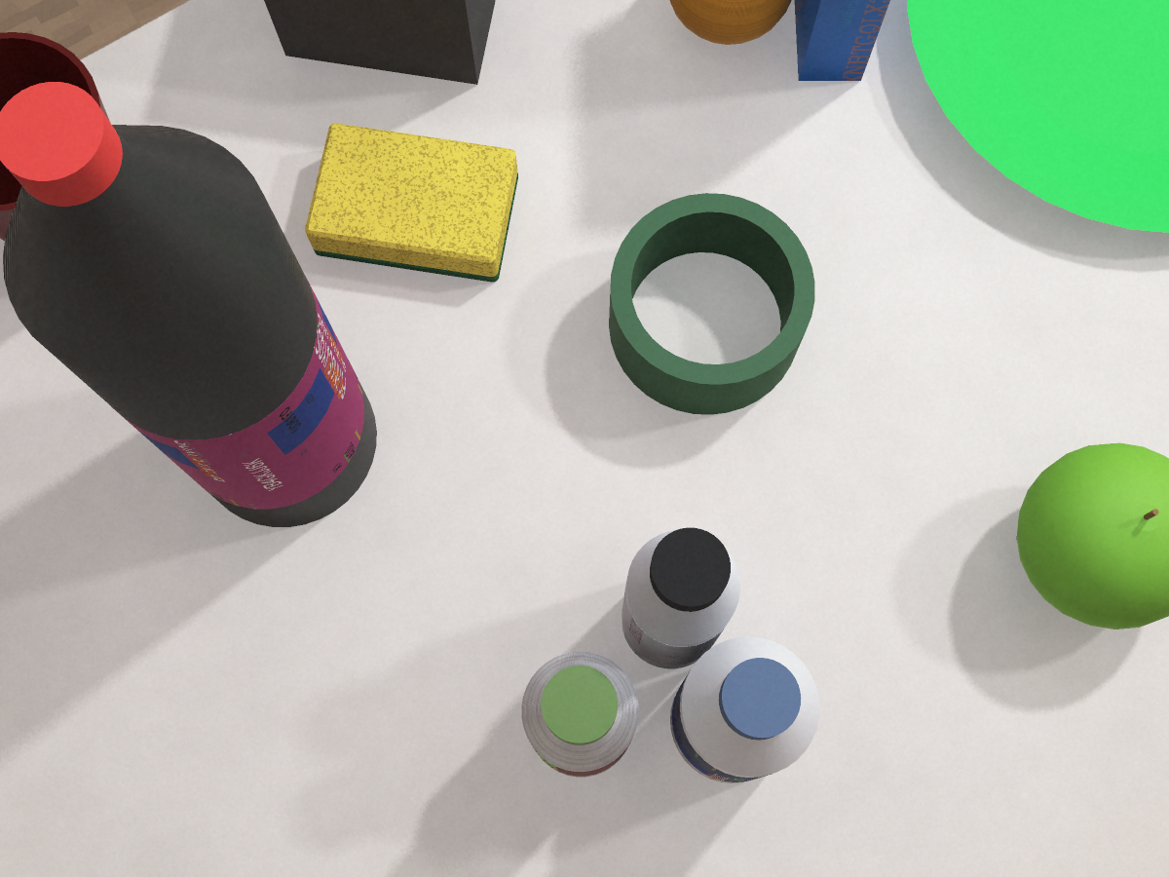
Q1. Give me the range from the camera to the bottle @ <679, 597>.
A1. 52.0 cm

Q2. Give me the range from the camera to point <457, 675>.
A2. 64.8 cm

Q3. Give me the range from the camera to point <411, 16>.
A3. 67.7 cm

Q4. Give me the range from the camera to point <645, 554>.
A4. 55.6 cm

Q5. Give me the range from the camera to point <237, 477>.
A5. 57.3 cm

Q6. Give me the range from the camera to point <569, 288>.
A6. 70.0 cm

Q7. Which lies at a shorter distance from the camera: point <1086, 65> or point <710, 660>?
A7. point <710, 660>

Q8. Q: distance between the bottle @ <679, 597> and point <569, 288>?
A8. 22.9 cm

